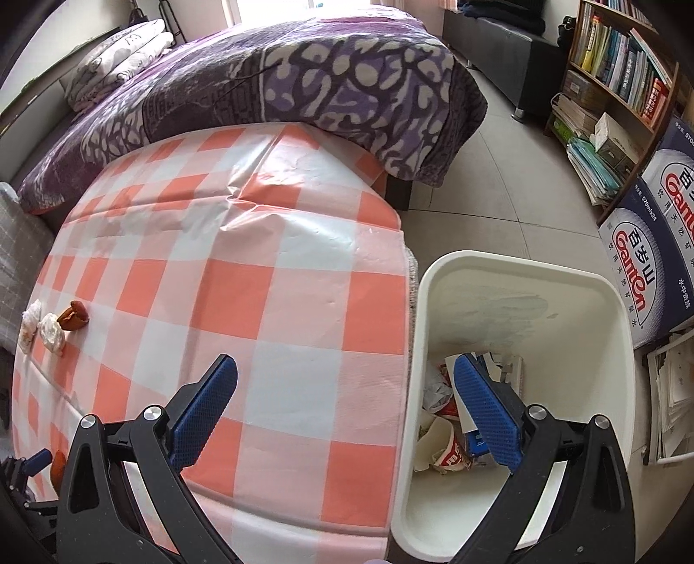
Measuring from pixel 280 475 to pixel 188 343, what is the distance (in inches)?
4.37

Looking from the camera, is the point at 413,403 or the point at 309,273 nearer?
the point at 413,403

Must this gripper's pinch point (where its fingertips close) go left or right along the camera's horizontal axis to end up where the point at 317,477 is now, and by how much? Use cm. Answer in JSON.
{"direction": "left", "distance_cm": 1.8}

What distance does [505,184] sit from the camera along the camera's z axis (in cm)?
58.1

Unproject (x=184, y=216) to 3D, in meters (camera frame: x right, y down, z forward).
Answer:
(-0.156, -0.065, 0.217)

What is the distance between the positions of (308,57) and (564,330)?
18.82 inches

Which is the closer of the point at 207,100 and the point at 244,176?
the point at 244,176

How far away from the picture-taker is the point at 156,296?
18.6 centimetres

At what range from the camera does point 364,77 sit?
0.277 meters

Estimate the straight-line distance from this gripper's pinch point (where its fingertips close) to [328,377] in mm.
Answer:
33

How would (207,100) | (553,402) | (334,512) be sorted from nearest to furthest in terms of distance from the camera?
1. (334,512)
2. (553,402)
3. (207,100)

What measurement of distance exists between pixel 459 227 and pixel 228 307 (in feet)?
1.599

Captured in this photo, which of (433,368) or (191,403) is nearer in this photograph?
(191,403)

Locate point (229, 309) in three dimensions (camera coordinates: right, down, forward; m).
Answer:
(-0.083, 0.019, 0.176)

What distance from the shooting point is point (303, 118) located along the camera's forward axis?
1.064 ft

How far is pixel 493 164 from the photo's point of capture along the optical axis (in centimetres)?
62.0

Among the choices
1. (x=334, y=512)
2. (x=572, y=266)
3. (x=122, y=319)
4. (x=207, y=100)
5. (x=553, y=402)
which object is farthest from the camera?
(x=572, y=266)

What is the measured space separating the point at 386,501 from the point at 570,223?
2.476ft

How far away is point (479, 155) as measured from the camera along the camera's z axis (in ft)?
2.097

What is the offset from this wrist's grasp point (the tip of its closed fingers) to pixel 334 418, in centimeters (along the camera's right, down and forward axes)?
(-0.9, 4.2, 1.2)

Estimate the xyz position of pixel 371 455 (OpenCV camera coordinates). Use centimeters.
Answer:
(1.4, 9.7, 12.9)

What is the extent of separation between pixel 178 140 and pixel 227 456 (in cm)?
42.1

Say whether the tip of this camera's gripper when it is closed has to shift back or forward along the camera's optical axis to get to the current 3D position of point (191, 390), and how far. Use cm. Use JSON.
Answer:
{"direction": "back", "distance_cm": 4.9}

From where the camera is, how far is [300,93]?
0.987 ft

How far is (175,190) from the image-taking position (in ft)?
0.774

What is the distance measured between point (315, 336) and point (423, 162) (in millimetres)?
329

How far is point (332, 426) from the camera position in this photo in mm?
139
